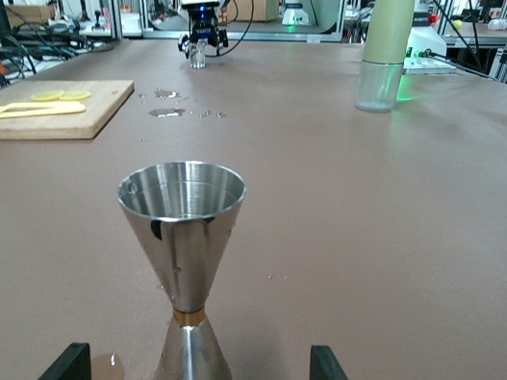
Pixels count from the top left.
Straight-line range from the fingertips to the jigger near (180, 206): 6.5 centimetres.
